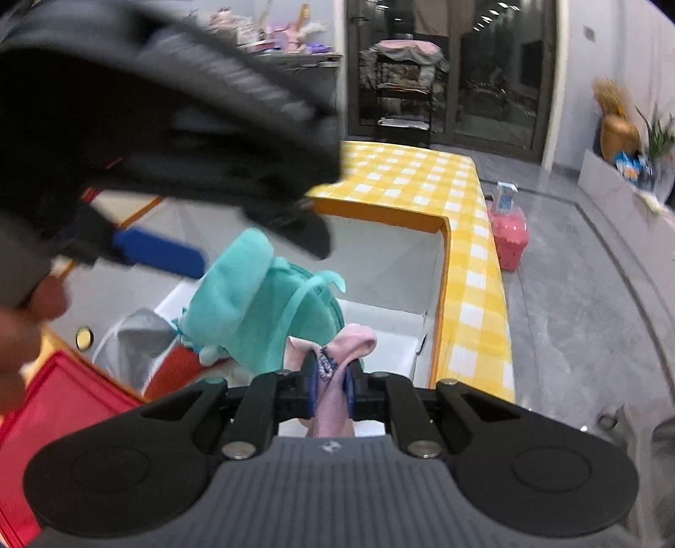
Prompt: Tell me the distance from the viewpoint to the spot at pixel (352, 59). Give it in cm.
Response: 201.0 cm.

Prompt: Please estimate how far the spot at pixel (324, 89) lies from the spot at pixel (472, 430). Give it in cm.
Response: 261.6 cm.

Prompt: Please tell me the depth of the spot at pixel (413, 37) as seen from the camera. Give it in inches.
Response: 70.7 in.

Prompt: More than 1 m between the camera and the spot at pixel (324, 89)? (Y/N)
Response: Y.

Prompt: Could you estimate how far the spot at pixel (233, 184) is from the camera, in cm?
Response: 7.5 cm.

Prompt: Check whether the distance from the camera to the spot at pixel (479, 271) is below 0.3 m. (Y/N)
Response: N.

